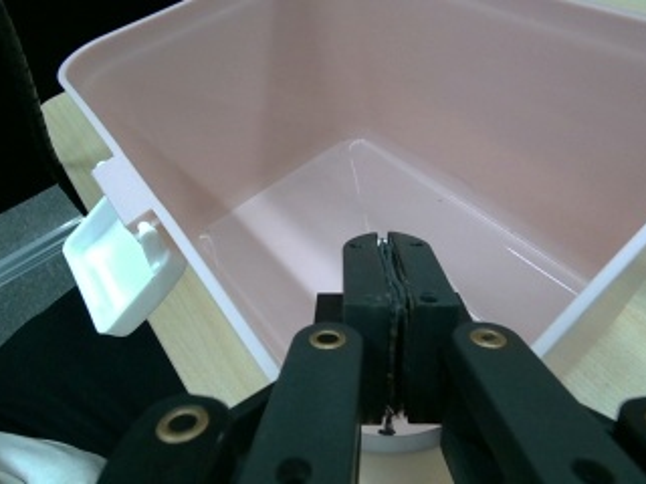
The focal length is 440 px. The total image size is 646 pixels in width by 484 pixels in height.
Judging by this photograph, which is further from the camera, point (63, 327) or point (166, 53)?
point (63, 327)

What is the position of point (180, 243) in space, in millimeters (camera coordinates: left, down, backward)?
(33, 0, -104)

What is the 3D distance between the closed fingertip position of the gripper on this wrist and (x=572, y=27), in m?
0.12

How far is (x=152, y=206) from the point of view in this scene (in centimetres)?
12.1

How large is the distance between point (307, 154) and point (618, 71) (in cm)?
19.5

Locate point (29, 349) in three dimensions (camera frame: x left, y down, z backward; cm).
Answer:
(22.7, 8.4, -34.7)

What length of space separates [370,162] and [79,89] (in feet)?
0.58

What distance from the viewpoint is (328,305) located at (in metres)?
0.09

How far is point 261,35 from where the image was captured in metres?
0.24

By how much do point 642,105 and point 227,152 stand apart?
0.682ft

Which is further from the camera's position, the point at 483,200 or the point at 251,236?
the point at 251,236

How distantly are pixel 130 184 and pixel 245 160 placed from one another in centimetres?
15.3

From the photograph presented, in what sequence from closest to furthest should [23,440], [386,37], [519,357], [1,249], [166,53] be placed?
[519,357], [166,53], [386,37], [23,440], [1,249]

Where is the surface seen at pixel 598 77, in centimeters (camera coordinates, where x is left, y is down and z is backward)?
(-10.2, -6.1, -15.6)

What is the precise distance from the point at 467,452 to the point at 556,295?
175 millimetres

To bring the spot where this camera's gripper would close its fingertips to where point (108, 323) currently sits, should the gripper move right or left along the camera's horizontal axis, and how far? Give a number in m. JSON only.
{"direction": "left", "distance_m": 0.076}

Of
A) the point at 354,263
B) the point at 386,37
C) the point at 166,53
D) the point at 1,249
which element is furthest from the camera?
the point at 1,249

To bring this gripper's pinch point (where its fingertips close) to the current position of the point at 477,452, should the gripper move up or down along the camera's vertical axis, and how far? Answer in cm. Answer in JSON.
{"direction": "down", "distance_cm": 2.4}

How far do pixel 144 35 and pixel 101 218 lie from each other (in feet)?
0.34

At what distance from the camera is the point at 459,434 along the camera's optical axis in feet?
0.23

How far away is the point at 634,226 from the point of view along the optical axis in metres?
0.17

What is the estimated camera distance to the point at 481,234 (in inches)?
9.71

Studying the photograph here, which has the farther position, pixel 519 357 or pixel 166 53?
pixel 166 53

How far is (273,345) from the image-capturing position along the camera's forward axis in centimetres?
22.8

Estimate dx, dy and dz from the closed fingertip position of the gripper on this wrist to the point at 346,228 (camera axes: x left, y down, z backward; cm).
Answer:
(0.0, -1.6, -15.8)

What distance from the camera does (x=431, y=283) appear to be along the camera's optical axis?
8.4cm

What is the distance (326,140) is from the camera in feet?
1.01
